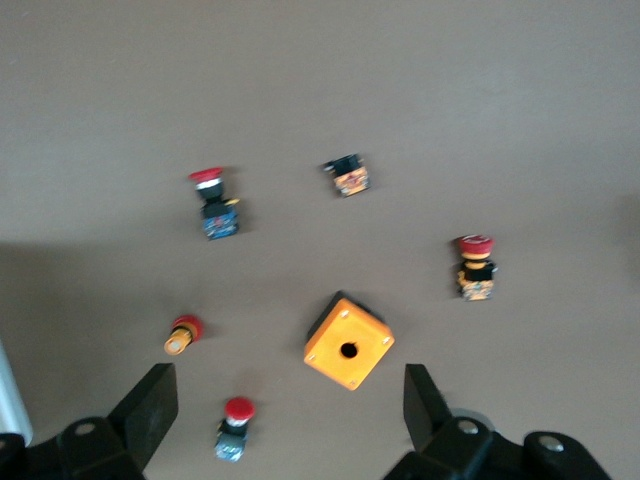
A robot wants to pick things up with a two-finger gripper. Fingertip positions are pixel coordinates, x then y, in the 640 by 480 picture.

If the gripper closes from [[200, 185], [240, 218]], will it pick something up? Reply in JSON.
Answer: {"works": false, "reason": "finger_hits_object"}

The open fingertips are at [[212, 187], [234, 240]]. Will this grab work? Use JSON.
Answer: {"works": false, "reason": "finger_hits_object"}

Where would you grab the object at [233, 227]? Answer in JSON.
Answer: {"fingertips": [[196, 207], [245, 196]]}

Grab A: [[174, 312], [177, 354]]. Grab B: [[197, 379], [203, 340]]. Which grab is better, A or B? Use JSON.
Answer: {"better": "A", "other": "slips"}

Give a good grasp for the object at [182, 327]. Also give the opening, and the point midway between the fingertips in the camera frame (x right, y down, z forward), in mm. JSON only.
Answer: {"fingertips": [[162, 349], [208, 321]], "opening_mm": 71, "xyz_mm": [-171, 114, 480]}

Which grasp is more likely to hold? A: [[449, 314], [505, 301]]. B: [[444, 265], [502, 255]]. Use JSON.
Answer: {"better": "B", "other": "misses"}

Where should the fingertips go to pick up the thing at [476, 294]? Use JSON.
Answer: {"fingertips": [[449, 267], [498, 264]]}

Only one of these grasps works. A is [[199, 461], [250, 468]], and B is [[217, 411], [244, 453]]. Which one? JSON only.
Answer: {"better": "B", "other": "misses"}

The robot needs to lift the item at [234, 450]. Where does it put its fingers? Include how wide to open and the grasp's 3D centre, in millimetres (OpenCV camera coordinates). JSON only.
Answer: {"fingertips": [[214, 419], [256, 430]], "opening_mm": 59, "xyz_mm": [-119, 246, 524]}

